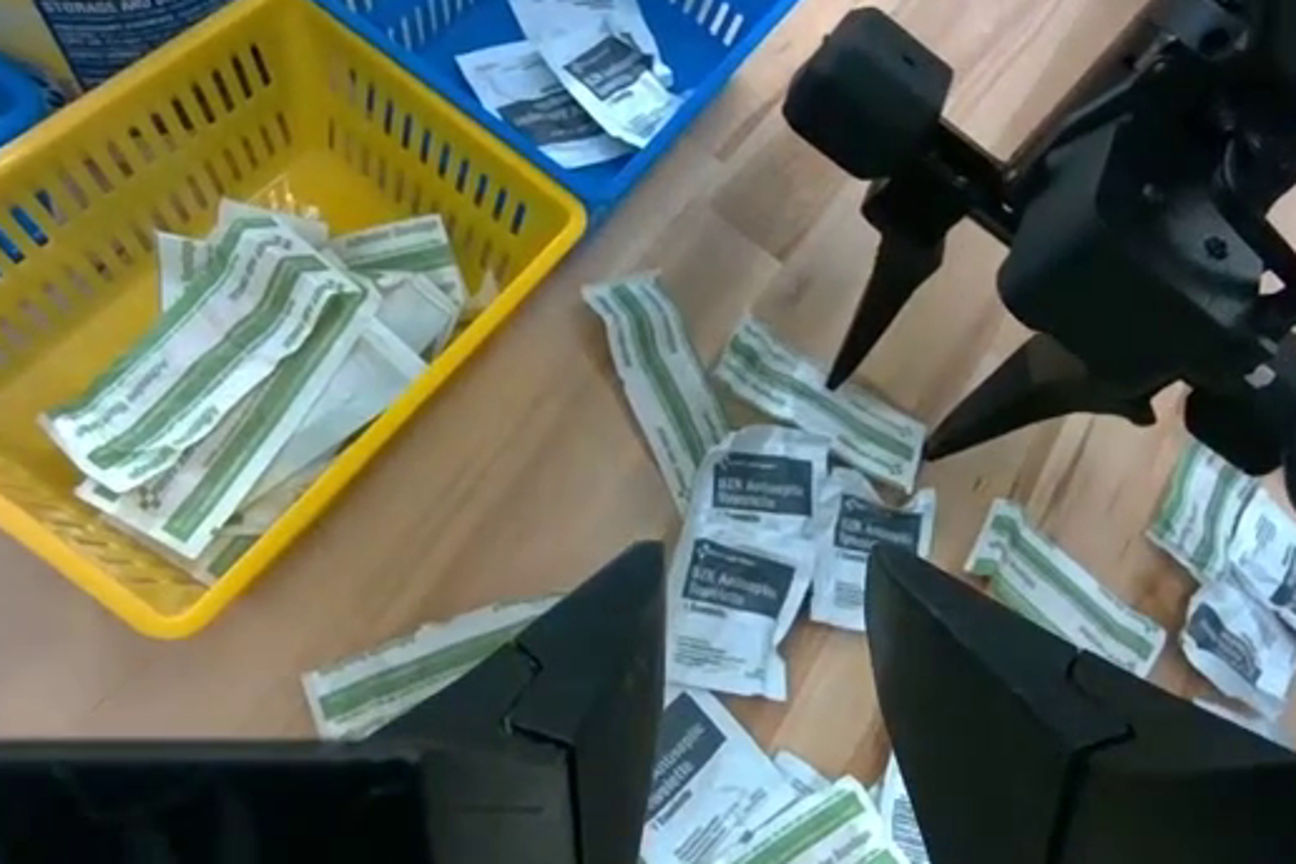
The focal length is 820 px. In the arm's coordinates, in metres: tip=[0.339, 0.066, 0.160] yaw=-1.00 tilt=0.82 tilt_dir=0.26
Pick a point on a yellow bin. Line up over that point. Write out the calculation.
Yellow bin: at (270, 116)
Where the gripper would land: (570, 715)
Gap right in the picture ~ -0.112 m
Gap up in the picture ~ 0.170 m
Picture right, in the arm's axes = (cos(yaw), sin(yaw)) = (cos(-1.00), sin(-1.00)) = (0.540, -0.841)
Picture up, in the arm's axes = (-sin(yaw), cos(yaw)) = (0.841, 0.540)
Move = gap right * picture right + gap up * picture up = -0.112 * (0.540, -0.841) + 0.170 * (0.841, 0.540) = (0.082, 0.186) m
New position = tip + move = (0.339, 0.066) + (0.082, 0.186) = (0.421, 0.252) m
Distance to move = sqrt(0.082**2 + 0.186**2) = 0.203 m
Lined up before moving (within 0.02 m)? 0.203 >= 0.02, so no
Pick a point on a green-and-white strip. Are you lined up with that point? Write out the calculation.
Green-and-white strip: at (671, 398)
Where the gripper would land: (570, 715)
Gap right in the picture ~ 0.026 m
Gap up in the picture ~ 0.106 m
Picture right, in the arm's axes = (cos(yaw), sin(yaw)) = (cos(-1.00), sin(-1.00)) = (0.540, -0.841)
Picture up, in the arm's axes = (-sin(yaw), cos(yaw)) = (0.841, 0.540)
Move = gap right * picture right + gap up * picture up = 0.026 * (0.540, -0.841) + 0.106 * (0.841, 0.540) = (0.103, 0.035) m
New position = tip + move = (0.339, 0.066) + (0.103, 0.035) = (0.442, 0.101) m
Distance to move = sqrt(0.103**2 + 0.035**2) = 0.109 m
Lined up (within 0.02 m)? 0.109 >= 0.02, so no
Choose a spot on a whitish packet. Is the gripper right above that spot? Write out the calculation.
Whitish packet: at (867, 523)
Where the gripper would land: (570, 715)
Gap right in the picture ~ 0.101 m
Gap up in the picture ~ 0.068 m
Picture right, in the arm's axes = (cos(yaw), sin(yaw)) = (cos(-1.00), sin(-1.00)) = (0.540, -0.841)
Picture up, in the arm's axes = (-sin(yaw), cos(yaw)) = (0.841, 0.540)
Move = gap right * picture right + gap up * picture up = 0.101 * (0.540, -0.841) + 0.068 * (0.841, 0.540) = (0.112, -0.048) m
New position = tip + move = (0.339, 0.066) + (0.112, -0.048) = (0.451, 0.018) m
Distance to move = sqrt(0.112**2 + (-0.048)**2) = 0.122 m
Lined up (within 0.02 m)? 0.122 >= 0.02, so no
